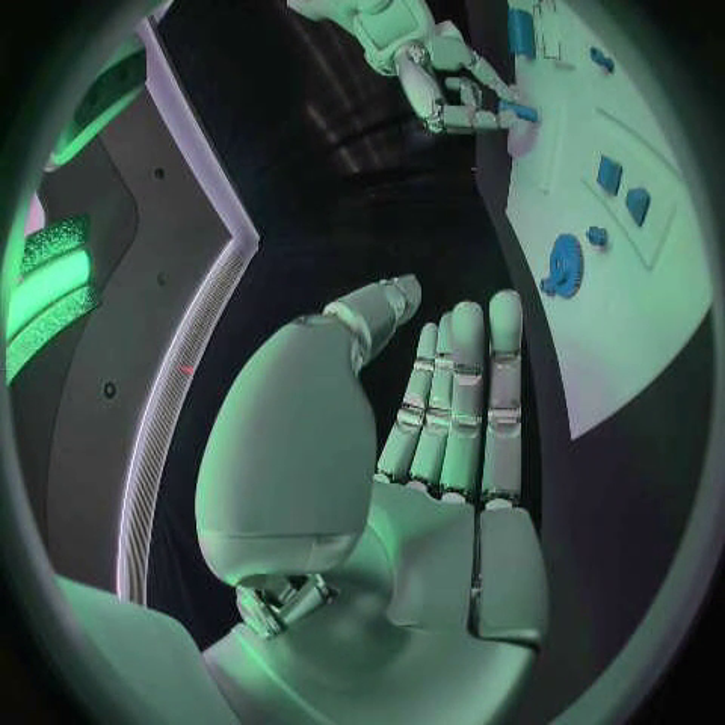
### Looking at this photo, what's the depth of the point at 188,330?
1.1 metres.

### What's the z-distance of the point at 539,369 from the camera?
0.3 metres.

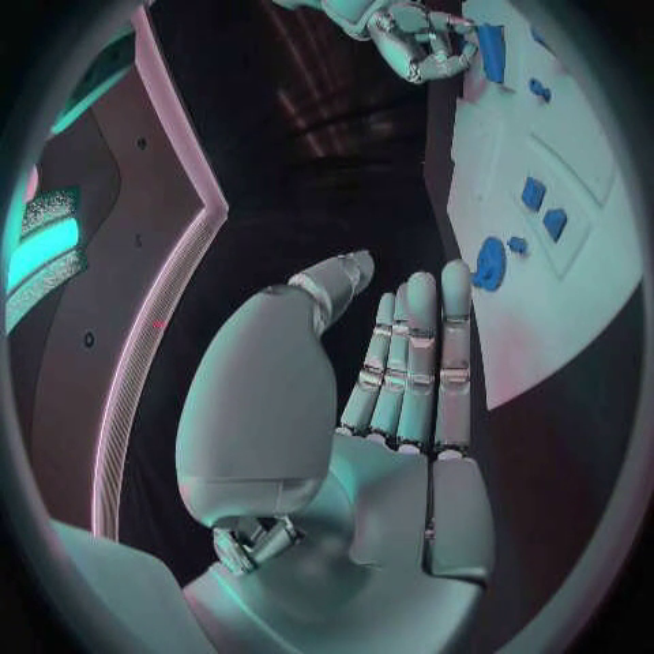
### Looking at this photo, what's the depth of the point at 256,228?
1.2 metres.

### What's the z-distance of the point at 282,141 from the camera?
1.0 metres.

